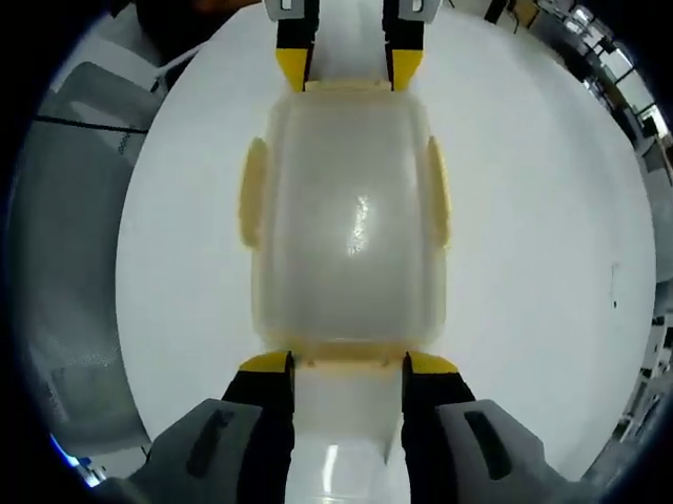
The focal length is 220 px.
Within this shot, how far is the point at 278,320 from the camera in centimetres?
12.2

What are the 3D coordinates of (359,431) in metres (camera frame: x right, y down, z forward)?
(0.010, 0.119, 0.116)

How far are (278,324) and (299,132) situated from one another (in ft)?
0.409

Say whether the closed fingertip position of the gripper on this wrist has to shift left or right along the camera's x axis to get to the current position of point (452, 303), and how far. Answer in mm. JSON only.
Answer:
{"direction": "right", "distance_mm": 55}

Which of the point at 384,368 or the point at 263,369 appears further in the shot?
the point at 384,368

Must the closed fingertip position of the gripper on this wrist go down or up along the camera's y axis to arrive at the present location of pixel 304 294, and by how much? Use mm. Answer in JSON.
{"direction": "up", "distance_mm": 34}

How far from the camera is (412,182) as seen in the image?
0.128m

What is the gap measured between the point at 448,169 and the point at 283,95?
0.136 m

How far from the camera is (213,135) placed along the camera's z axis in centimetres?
13.4

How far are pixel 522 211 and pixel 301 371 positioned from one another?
191 mm

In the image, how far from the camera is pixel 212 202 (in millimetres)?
130

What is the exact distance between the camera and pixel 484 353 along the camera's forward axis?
119 mm

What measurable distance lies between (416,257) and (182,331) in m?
0.168

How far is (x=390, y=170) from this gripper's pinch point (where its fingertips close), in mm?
110

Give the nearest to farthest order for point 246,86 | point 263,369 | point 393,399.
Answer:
point 263,369 < point 393,399 < point 246,86

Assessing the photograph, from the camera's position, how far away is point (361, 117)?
131 millimetres

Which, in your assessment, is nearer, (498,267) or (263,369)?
(263,369)

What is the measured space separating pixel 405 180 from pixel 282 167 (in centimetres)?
7.8

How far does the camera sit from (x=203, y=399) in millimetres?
119

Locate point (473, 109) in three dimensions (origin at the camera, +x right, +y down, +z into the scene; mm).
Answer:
(109, -124, 134)

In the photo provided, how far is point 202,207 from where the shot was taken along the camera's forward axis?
0.130 metres

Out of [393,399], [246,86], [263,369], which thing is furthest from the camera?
[246,86]

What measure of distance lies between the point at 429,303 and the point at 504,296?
6.0 cm

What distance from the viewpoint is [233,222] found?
0.421ft

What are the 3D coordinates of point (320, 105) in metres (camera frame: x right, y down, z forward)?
(-0.017, -0.109, 0.133)

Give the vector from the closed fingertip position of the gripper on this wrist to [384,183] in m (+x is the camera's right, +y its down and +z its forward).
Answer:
(0.013, -0.099, 0.000)
